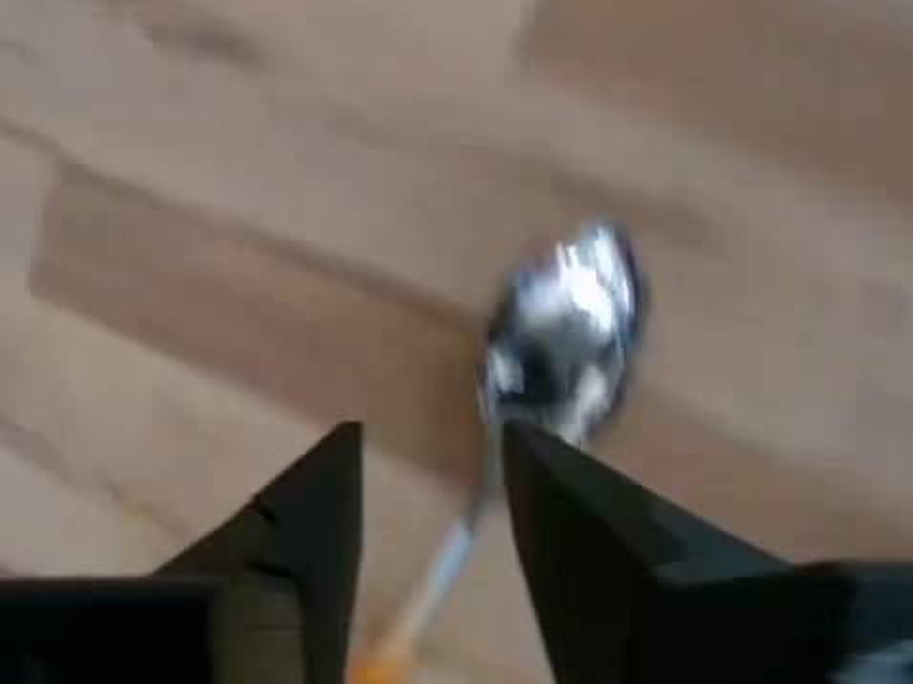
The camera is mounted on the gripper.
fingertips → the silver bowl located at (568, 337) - 5.7cm
